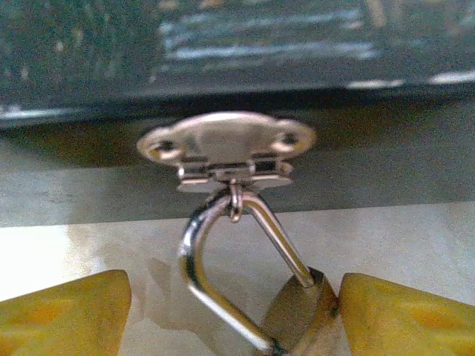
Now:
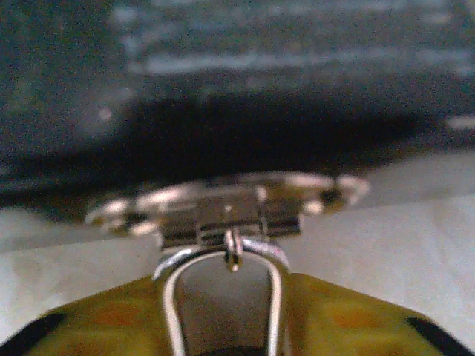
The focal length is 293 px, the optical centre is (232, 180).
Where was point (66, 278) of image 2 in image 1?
[106, 244]
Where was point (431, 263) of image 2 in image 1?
[440, 261]
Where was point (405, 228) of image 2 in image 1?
[414, 226]
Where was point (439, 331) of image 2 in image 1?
on the gripper
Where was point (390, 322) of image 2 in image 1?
on the gripper
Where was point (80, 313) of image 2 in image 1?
on the gripper
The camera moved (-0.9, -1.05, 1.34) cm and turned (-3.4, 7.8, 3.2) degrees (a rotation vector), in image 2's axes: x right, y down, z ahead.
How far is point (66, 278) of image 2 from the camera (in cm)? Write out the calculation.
Match in image 1: (106, 244)
Lens distortion: small
With the camera's turn undone = (106, 244) rotated by (3.4, -7.8, -3.2) degrees = (61, 238)
Shift in y = 238 − 278 = -40 px
Pixels from centre = 238 − 180 = 58 px
Depth = (focal length × move down − pixels from centre × move ahead) ÷ shift = (293 × (-1.05) − 58 × 1.34) ÷ (-40) = (-307.65 − 77.72) ÷ (-40) = -385.37 ÷ (-40) = 9.6 cm
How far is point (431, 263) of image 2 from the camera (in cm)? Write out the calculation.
Match in image 1: (440, 261)
Lens distortion: small
With the camera's turn undone = (440, 261) rotated by (3.4, -7.8, -3.2) degrees = (386, 227)
Shift in x = 386 − 431 = -45 px
Pixels from centre = 386 − 232 = 154 px
Depth = (focal length × move right − pixels from centre × move ahead) ÷ shift = (293 × (-0.9) − 154 × 1.34) ÷ (-45) = (-263.7 − 206.36) ÷ (-45) = -470.06 ÷ (-45) = 10.4 cm
